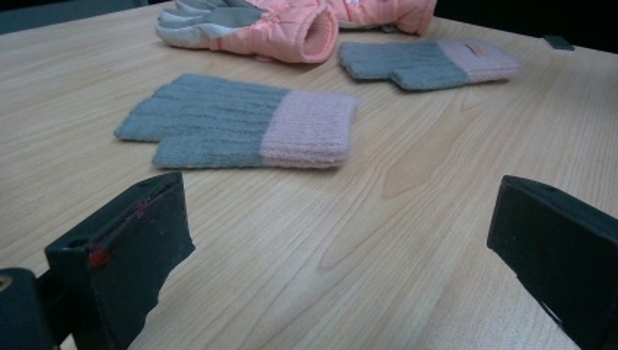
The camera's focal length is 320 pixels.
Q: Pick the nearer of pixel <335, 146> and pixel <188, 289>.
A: Pixel <188, 289>, it seems.
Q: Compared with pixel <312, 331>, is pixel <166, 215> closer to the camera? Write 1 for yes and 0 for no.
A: 1
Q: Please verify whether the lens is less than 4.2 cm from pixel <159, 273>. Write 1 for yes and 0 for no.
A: 0
